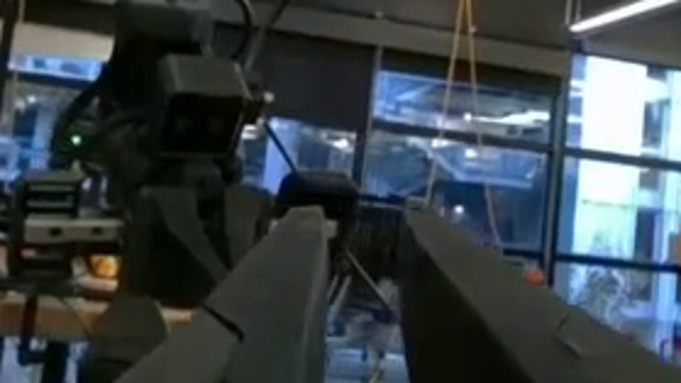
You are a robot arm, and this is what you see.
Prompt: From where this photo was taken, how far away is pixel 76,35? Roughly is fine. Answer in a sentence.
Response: Pixel 76,35 has a depth from the camera of 390 centimetres.

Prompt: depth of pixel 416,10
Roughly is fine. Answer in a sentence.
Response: Pixel 416,10 lies at roughly 463 centimetres from the camera.

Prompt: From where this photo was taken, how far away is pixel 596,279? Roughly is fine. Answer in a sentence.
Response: From the viewpoint of this photo, pixel 596,279 is 497 centimetres away.

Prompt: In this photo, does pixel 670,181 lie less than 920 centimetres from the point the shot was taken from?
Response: Yes.

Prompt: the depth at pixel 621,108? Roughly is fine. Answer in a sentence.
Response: The camera sees pixel 621,108 at a depth of 506 centimetres.

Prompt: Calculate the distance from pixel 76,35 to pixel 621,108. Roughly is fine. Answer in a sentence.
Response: The 3D distance between pixel 76,35 and pixel 621,108 comes to 331 centimetres.

